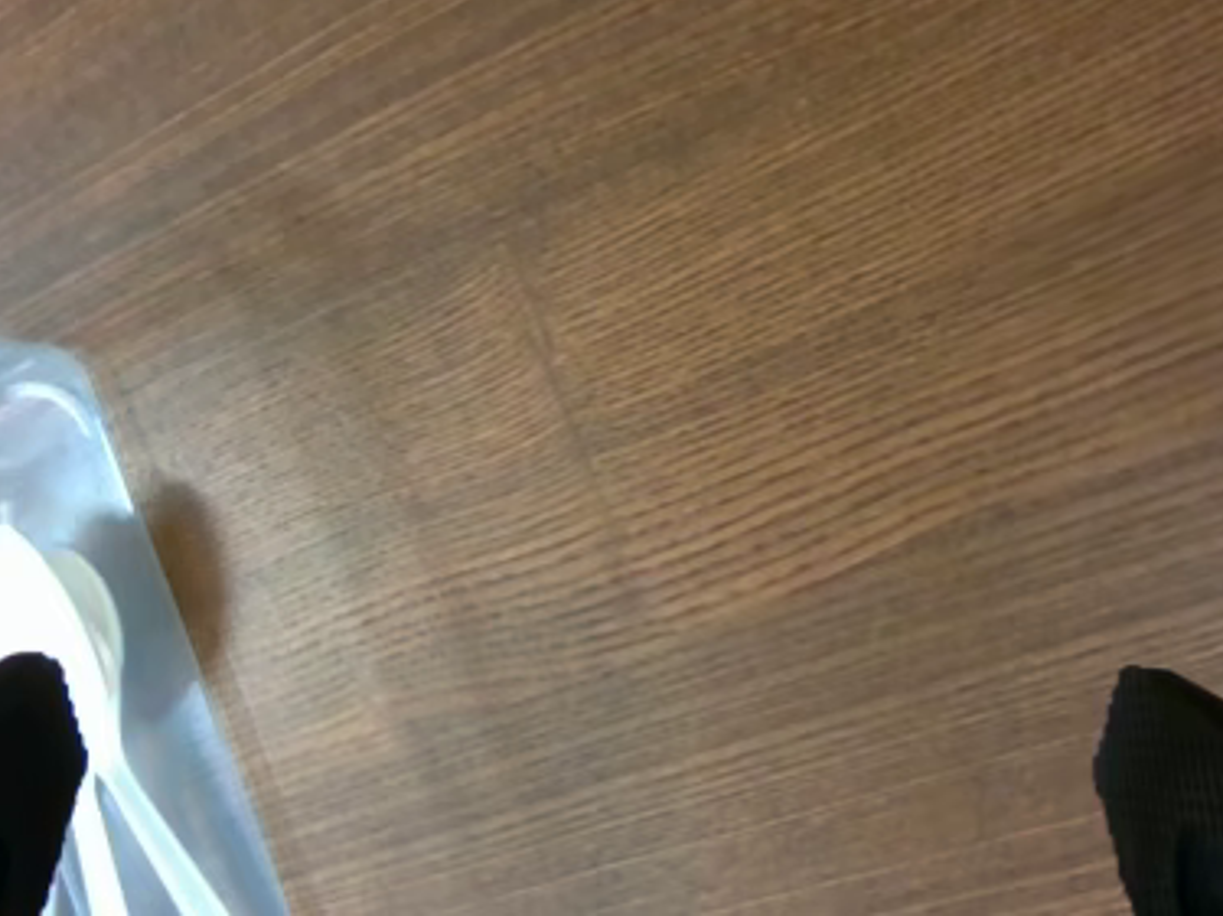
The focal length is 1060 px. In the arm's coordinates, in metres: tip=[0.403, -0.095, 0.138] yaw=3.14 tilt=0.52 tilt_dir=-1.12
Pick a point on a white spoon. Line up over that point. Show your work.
White spoon: pixel (14, 611)
Spot straight below the gripper: (748, 501)
Gap right in the picture: about -0.180 m
Gap up in the picture: about -0.032 m
Picture right, in the arm's axes = (cos(yaw), sin(yaw)) = (cos(3.14), sin(3.14)) = (-1.000, 0.002)
Picture up, in the arm's axes = (-sin(yaw), cos(yaw)) = (-0.002, -1.000)
Move = gap right * picture right + gap up * picture up = -0.180 * (-1.000, 0.002) + (-0.032) * (-0.002, -1.000) = (0.180, 0.032) m
New position = tip + move = (0.403, -0.095) + (0.180, 0.032) = (0.583, -0.063) m
Distance to move = sqrt(0.180^2 + 0.032^2) = 0.183 m
Lined up to begin with (within 0.02 m)? 0.183 >= 0.02, so no
